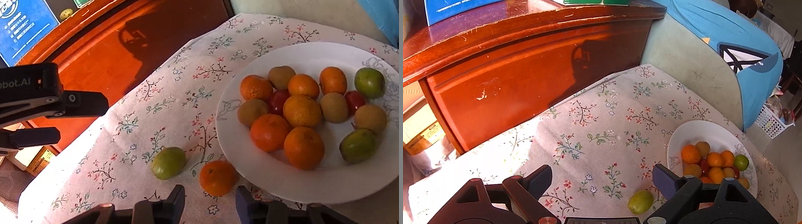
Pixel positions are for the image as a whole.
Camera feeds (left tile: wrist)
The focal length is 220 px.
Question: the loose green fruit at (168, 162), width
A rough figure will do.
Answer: 4 centimeters

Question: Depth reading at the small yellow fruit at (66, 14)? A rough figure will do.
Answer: 34 centimeters

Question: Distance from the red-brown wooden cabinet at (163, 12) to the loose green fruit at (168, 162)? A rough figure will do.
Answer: 28 centimeters

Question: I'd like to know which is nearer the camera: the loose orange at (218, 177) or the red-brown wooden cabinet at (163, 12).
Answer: The loose orange

